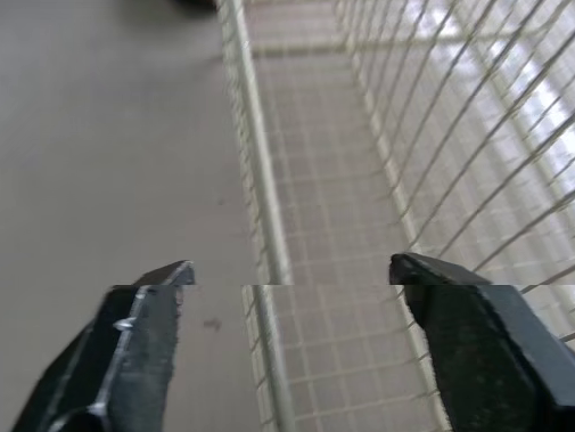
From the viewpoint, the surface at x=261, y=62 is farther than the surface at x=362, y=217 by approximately 0.04 m.
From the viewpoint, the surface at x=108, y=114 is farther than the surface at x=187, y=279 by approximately 0.13 m.
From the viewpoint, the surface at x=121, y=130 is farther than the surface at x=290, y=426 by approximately 0.15 m.
